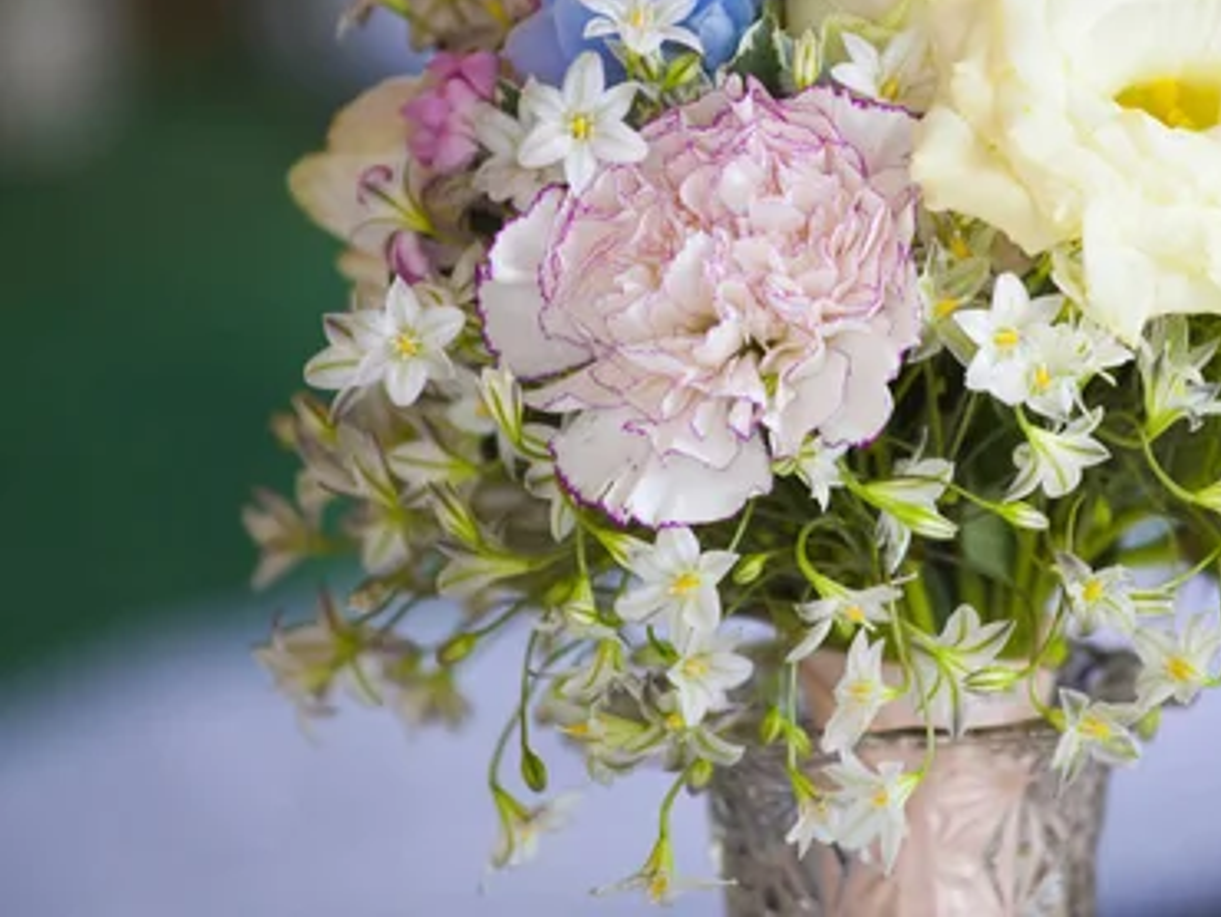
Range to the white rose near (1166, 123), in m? 0.511
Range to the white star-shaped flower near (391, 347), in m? 0.500
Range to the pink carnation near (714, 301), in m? 0.485
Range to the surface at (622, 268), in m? 0.488
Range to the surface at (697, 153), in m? 0.491
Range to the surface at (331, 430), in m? 0.535
